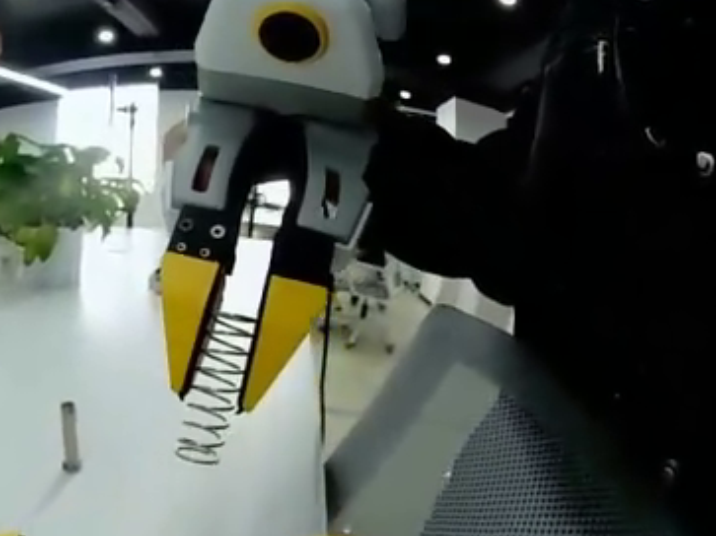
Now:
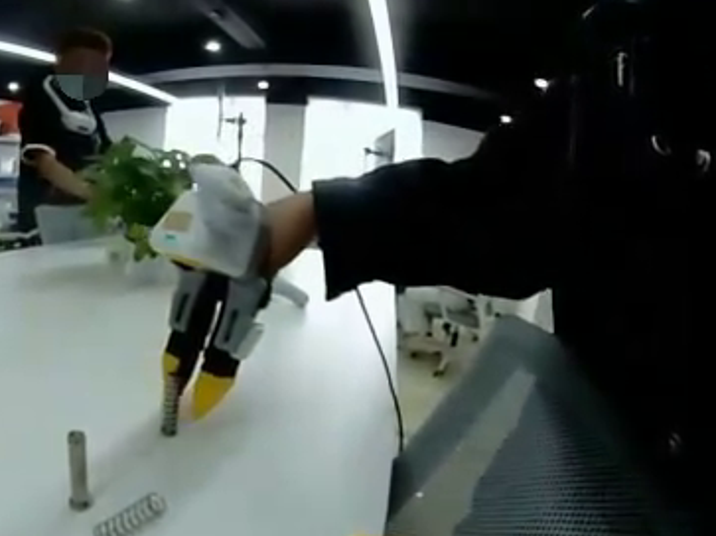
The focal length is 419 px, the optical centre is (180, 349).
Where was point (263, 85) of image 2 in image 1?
[155, 73]
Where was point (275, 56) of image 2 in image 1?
[167, 43]
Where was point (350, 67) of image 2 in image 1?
hidden
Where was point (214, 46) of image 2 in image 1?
[106, 35]
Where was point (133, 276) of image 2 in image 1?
[25, 282]
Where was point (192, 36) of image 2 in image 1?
[84, 26]
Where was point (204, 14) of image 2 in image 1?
[97, 4]
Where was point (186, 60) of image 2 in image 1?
[76, 51]
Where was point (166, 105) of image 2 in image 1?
[57, 98]
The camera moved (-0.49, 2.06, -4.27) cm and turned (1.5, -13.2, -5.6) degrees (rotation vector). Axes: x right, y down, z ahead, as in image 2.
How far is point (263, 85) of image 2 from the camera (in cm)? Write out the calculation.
Same point in image 1: (155, 73)
Lens distortion: too large to triangulate
Depth by eye ≈ 464.0 cm
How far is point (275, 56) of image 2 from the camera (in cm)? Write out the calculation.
Same point in image 1: (167, 43)
Lens distortion: too large to triangulate
Depth by eye ≈ 400.8 cm
